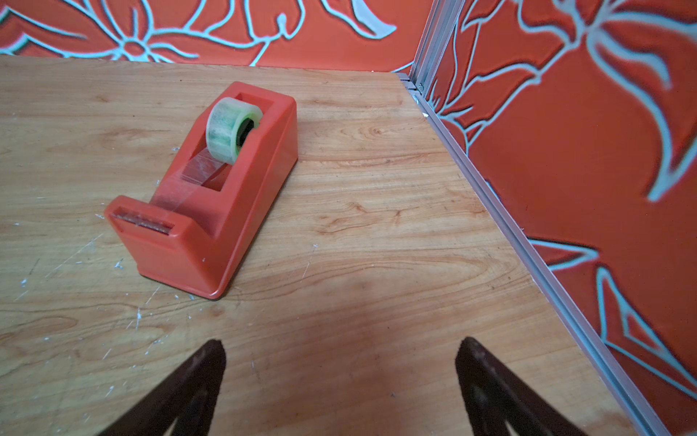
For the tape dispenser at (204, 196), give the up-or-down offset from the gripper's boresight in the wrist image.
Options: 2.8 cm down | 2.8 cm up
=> 2.8 cm up
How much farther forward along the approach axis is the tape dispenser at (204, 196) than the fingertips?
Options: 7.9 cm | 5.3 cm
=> 7.9 cm
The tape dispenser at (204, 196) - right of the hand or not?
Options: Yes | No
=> No
